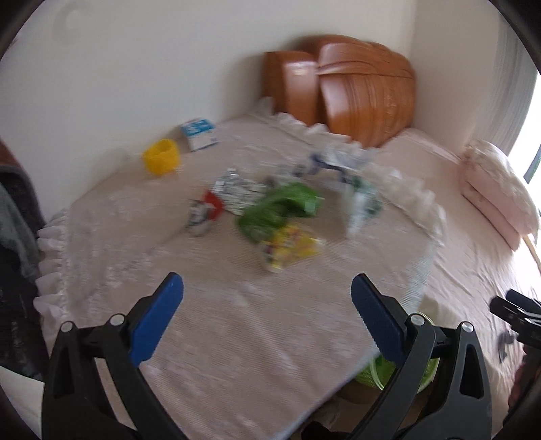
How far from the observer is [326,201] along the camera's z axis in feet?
1.103

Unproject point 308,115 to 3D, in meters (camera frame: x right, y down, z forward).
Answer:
(0.130, -0.320, 0.571)

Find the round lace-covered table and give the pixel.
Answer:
[209, 355]

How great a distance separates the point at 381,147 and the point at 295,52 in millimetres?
820

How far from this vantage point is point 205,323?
0.216 m

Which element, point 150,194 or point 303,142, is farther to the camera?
point 303,142

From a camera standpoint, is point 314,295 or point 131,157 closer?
point 314,295

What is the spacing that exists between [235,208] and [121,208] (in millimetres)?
229

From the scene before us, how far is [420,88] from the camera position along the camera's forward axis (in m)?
1.065

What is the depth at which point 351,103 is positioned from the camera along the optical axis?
2.073ft

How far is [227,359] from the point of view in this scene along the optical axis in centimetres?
19.0

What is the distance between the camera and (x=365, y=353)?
0.189 metres

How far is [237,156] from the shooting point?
16.33 inches

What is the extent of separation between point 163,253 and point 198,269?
6.2 cm

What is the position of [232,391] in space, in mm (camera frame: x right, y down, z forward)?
(-36, 184, 165)

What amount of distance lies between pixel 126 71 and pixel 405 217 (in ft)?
2.109

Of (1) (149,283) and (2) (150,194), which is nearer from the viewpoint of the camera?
(1) (149,283)

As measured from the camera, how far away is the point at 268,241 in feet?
0.851
